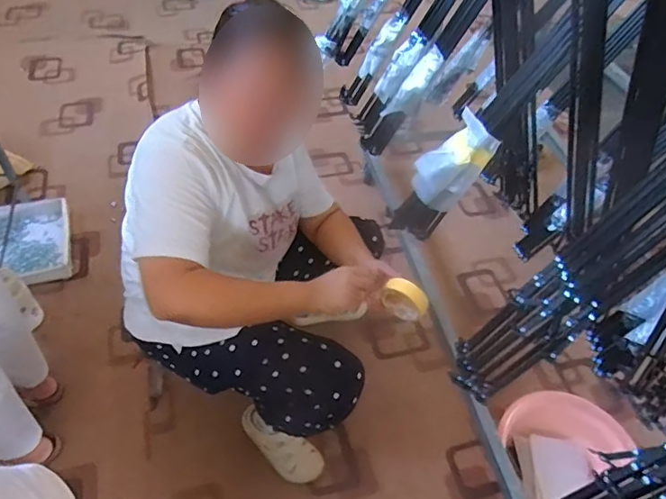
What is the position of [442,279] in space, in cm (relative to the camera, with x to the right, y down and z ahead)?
(38.7, 10.7, 182.8)

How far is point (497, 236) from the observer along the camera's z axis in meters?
1.877

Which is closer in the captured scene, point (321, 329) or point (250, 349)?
point (250, 349)

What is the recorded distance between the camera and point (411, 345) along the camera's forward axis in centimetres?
157.2

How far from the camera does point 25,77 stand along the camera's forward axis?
6.774ft

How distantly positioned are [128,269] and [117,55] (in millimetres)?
1562

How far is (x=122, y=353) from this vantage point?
4.796 feet

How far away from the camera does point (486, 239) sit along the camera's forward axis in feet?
6.160

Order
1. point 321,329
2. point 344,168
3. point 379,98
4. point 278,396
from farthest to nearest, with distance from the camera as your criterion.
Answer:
point 344,168
point 321,329
point 379,98
point 278,396

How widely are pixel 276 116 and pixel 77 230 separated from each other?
1112 mm

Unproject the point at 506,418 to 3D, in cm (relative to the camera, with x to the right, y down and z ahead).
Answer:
(45.8, 44.9, 136.9)

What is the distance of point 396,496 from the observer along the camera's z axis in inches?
50.24

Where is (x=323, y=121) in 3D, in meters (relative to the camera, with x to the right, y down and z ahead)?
(-0.041, -0.561, 2.221)

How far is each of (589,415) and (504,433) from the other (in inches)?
8.42

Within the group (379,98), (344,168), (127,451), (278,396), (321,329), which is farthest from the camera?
(344,168)

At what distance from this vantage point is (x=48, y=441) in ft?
4.035

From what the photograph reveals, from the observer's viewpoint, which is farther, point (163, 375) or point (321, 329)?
point (321, 329)

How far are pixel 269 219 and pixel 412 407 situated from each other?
82.7 cm

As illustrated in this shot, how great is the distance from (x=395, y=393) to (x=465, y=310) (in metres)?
0.402

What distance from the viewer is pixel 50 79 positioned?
6.819 feet

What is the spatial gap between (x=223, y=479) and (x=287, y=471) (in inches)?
6.93

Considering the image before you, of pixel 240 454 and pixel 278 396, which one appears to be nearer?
pixel 278 396

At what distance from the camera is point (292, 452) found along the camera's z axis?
1282mm
